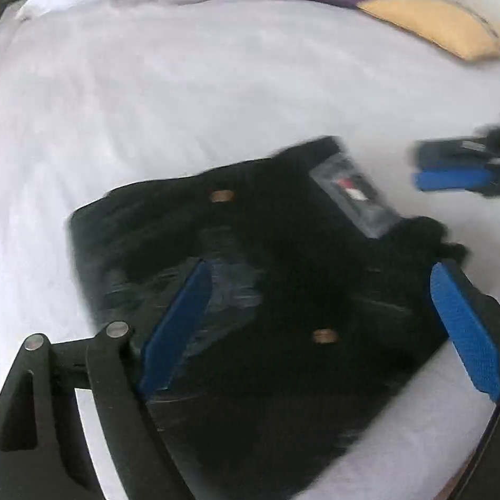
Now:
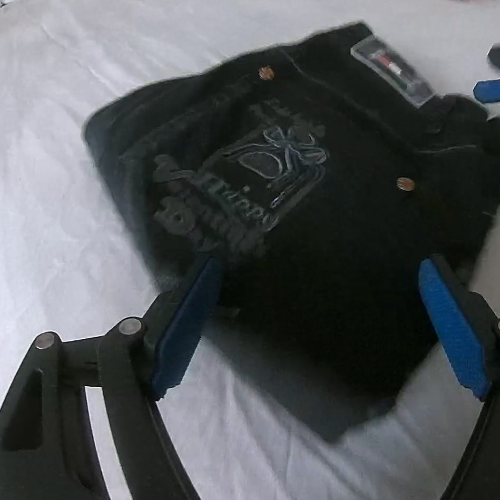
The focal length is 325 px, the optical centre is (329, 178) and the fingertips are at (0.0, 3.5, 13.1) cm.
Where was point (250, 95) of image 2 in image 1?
[207, 216]
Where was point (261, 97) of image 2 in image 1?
[216, 220]
